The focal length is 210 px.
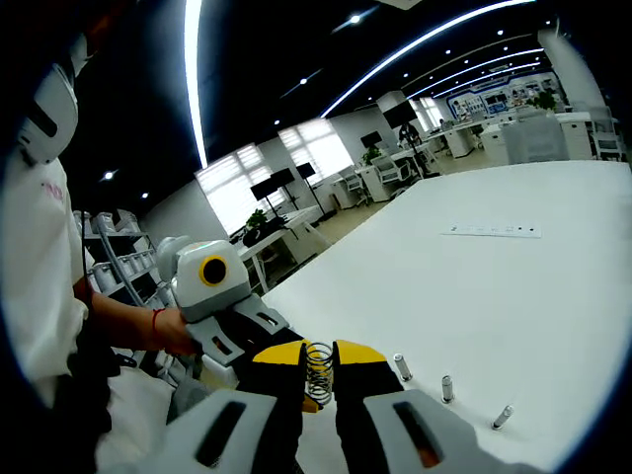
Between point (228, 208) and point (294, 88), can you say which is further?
point (228, 208)

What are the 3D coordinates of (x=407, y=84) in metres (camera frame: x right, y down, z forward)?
(2.572, -4.710, 4.362)

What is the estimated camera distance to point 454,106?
4911mm

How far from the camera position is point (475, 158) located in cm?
341.2

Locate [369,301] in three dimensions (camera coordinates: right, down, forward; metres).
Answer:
(0.110, 0.125, 0.436)

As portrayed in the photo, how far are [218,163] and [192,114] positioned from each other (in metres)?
2.48

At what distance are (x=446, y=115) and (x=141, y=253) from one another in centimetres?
913.5

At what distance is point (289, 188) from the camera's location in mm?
4750

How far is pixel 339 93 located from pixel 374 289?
5.28 meters

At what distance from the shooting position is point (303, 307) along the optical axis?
1.811 ft

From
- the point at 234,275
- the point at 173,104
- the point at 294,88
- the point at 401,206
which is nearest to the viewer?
the point at 234,275

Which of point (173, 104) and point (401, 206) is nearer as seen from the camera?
point (401, 206)

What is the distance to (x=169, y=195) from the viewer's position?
3663 millimetres

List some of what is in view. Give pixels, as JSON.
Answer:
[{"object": "spring", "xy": [316, 370]}]

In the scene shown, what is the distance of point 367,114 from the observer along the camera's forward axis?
17.986ft

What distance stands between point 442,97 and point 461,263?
329.70 inches

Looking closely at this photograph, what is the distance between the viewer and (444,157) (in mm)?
4864

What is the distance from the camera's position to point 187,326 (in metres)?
0.15
